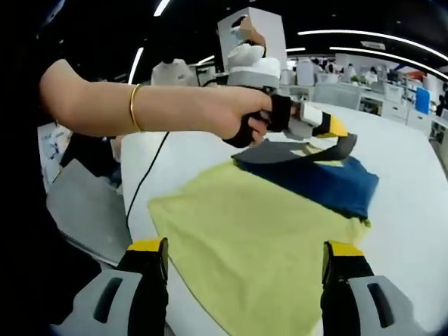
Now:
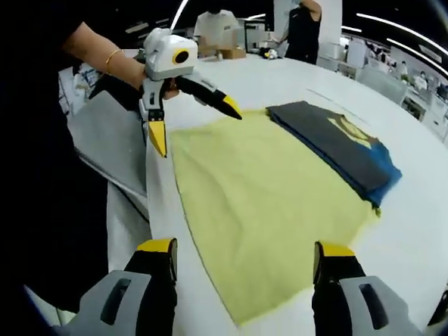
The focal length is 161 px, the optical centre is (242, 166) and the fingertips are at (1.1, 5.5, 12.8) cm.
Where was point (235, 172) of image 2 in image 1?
[220, 231]
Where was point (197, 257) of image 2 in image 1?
[209, 319]
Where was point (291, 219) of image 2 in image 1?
[285, 259]
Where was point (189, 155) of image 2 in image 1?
[172, 222]
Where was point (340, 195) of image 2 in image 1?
[325, 221]
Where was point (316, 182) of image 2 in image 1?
[299, 218]
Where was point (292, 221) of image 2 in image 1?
[286, 260]
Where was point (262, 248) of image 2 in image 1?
[267, 293]
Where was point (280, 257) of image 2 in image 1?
[286, 296]
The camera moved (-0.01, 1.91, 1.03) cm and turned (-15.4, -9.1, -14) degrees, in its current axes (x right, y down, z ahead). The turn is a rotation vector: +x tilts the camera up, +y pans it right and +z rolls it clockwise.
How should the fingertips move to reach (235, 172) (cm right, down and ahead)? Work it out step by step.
In image 1: (220, 231)
Lens distortion: small
Corrected for the turn = (220, 231) rotated by (15.4, 9.1, 14) degrees = (237, 181)
Shift in y = 181 - 172 = 9 px, too small to triangulate
Estimated depth ≈ 24.9 cm
Right of the camera = (x - centre x) * depth / focal length = (235 - 242) * 24.9 / 161 = -1.1 cm
Down from the camera = (y - centre y) * depth / focal length = (172 - 166) * 24.9 / 161 = 0.9 cm
From the fingertips = (right, down, depth) - fingertips = (-1.1, 0.9, 24.9) - (1.1, 5.5, 12.8) = (-2.2, -4.6, 12.1) cm
Would closing now pinch that exact spot? no
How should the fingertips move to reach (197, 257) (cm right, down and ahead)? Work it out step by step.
In image 1: (209, 319)
Lens distortion: too large to triangulate
Estimated depth ≈ 16.2 cm
Right of the camera ≈ -5.3 cm
Down from the camera ≈ 10.7 cm
From the fingertips = (right, down, depth) - fingertips = (-5.3, 10.7, 16.2) - (1.1, 5.5, 12.8) = (-6.4, 5.2, 3.4) cm
Would closing now pinch that exact spot? no
